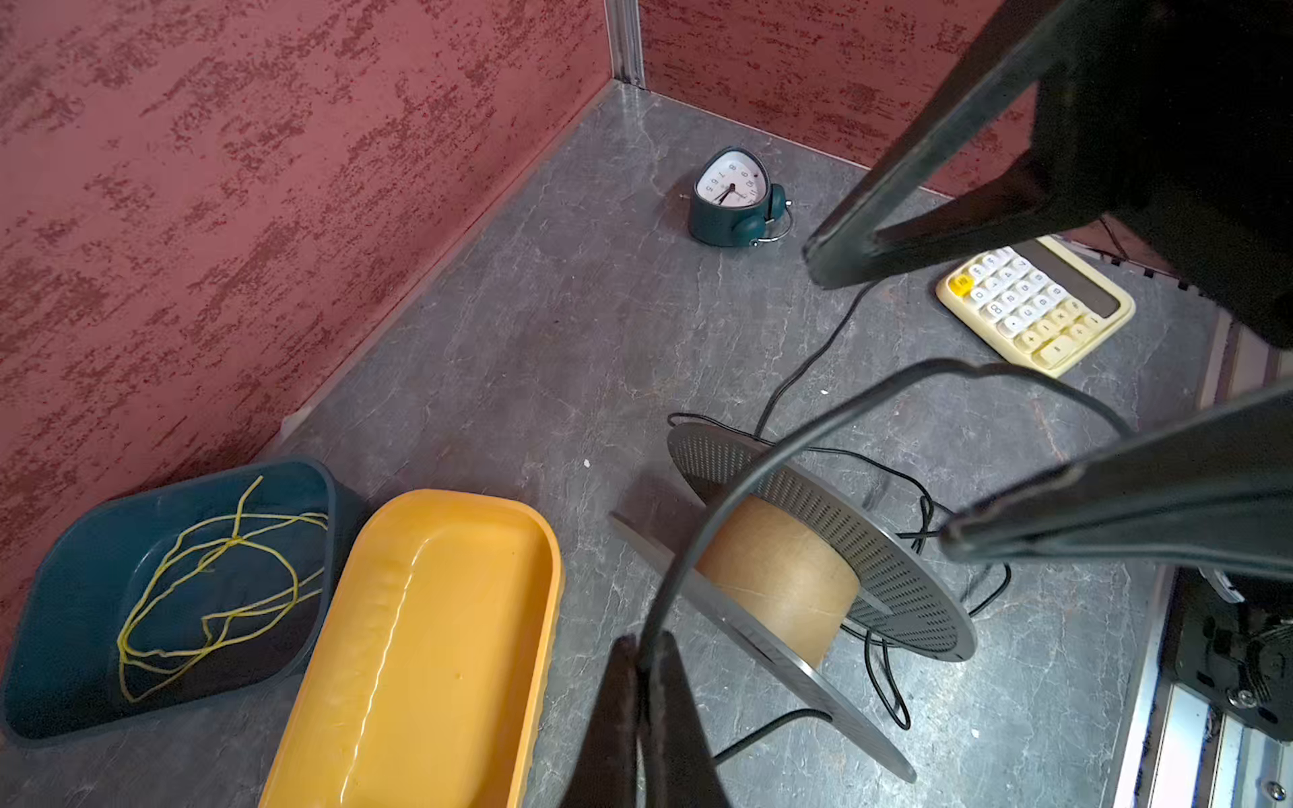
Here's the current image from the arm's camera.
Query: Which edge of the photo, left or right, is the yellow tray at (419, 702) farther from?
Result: right
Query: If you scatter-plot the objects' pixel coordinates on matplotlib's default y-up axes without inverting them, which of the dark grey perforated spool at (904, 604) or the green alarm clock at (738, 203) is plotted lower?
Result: the green alarm clock
